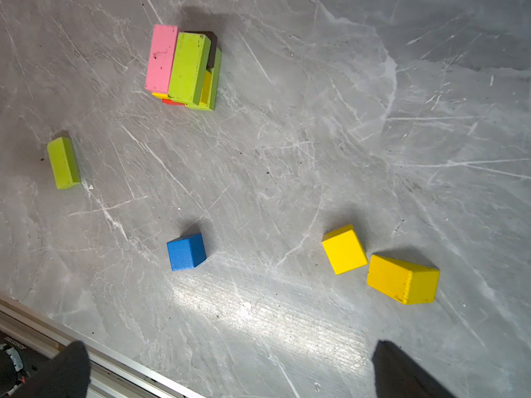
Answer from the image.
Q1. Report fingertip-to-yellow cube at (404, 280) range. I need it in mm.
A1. 209 mm

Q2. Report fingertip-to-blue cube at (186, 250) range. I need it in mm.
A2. 220 mm

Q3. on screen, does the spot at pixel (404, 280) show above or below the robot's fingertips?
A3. above

